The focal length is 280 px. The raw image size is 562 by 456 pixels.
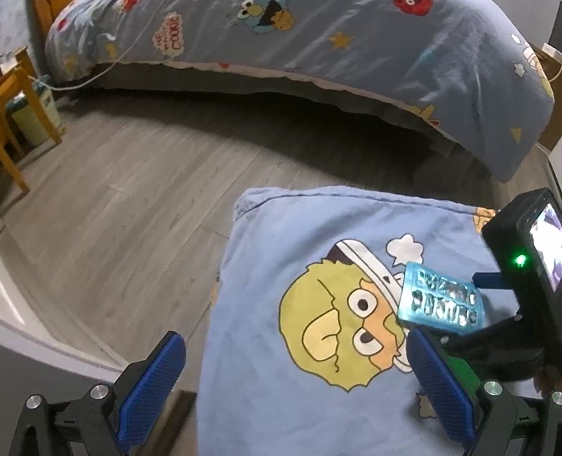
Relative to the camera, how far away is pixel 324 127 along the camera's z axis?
0.79m

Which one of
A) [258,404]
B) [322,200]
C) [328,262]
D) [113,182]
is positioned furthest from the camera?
[113,182]

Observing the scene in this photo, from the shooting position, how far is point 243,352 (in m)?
0.21

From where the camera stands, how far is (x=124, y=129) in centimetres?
82.6

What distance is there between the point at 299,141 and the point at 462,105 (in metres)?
0.44

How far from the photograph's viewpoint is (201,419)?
0.20 m

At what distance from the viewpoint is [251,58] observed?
1.938ft

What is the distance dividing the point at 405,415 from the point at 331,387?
72mm

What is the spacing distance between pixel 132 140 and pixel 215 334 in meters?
0.80

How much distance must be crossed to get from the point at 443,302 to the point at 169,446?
0.46m

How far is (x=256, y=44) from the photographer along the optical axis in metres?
0.56

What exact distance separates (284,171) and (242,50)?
13.43 inches

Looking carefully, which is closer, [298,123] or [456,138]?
[456,138]

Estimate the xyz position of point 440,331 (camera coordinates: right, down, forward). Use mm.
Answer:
(145, 92, 208)

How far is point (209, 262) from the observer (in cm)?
52.4

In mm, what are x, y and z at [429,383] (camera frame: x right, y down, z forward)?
(54, 55, 77)

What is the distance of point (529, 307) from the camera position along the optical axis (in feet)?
0.35

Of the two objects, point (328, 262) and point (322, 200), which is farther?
point (322, 200)

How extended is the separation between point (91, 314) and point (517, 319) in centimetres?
65.7

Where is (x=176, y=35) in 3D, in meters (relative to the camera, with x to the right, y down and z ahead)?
(-0.311, -0.571, 0.621)

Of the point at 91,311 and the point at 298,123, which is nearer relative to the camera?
the point at 91,311

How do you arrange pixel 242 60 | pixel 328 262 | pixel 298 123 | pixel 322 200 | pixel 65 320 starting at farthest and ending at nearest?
1. pixel 298 123
2. pixel 242 60
3. pixel 65 320
4. pixel 322 200
5. pixel 328 262

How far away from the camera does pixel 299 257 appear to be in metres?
0.26
